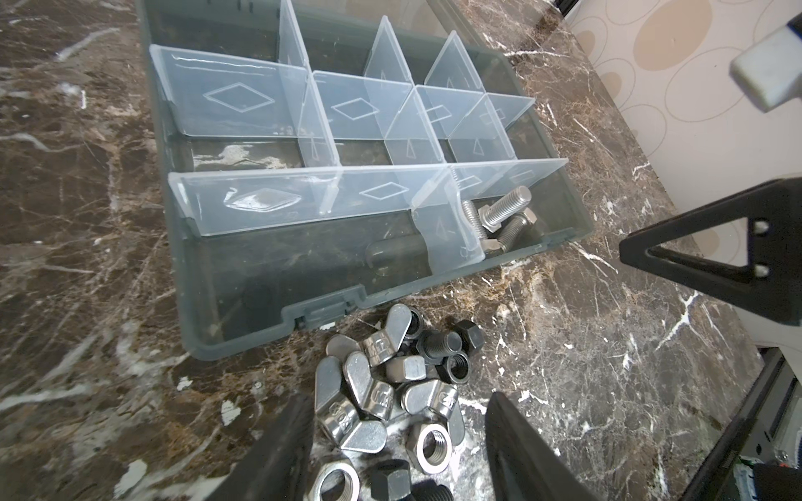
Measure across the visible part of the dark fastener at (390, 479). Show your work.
True size: about 2.1 cm
Edge pixels: (370, 481), (410, 479)
Size in the image = sqrt((410 - 370)^2 + (481 - 479)^2) = 40 px
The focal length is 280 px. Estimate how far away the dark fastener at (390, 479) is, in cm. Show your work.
Depth = focal length * true size / size in the image = 280 * 2.1 / 40 = 14.7 cm
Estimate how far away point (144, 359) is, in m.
0.134
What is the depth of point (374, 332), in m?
0.186
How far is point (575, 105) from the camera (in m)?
0.446
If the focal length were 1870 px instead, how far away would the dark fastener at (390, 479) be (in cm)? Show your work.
Depth = focal length * true size / size in the image = 1870 * 2.1 / 40 = 98.2 cm
